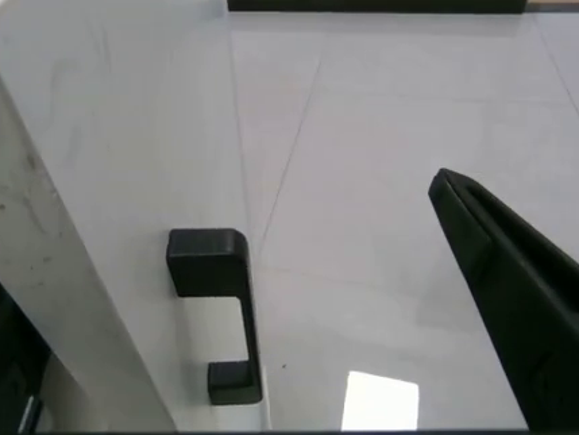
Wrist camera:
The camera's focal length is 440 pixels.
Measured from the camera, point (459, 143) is 1.156 m away.
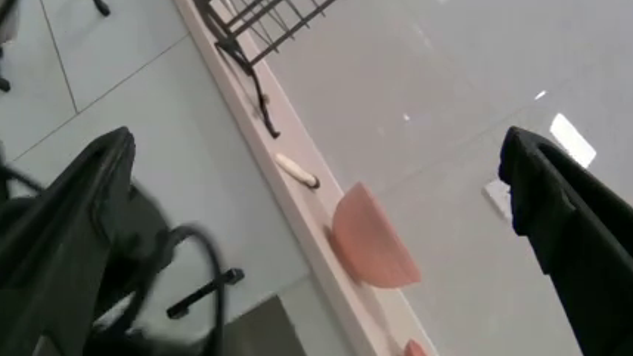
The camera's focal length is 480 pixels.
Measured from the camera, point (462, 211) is 1.079 m away.
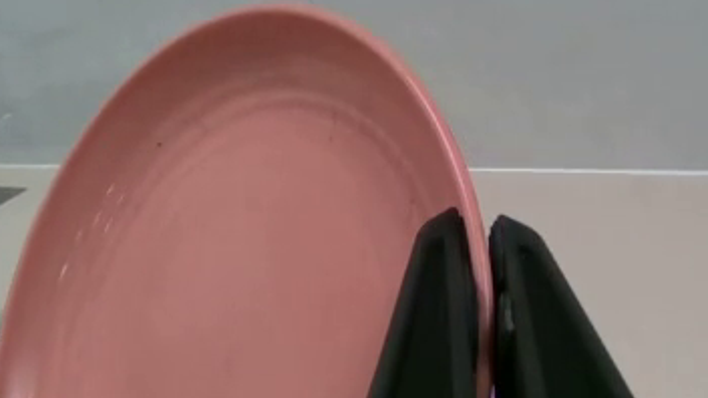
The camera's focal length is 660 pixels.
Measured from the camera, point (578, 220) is 0.641 m away.
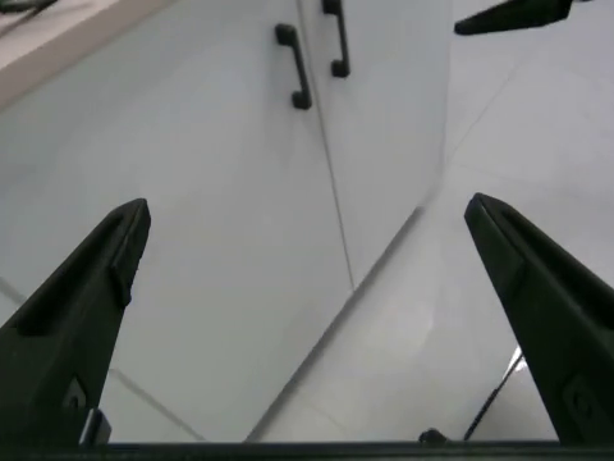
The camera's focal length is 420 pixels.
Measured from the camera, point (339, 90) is 0.587 m away.
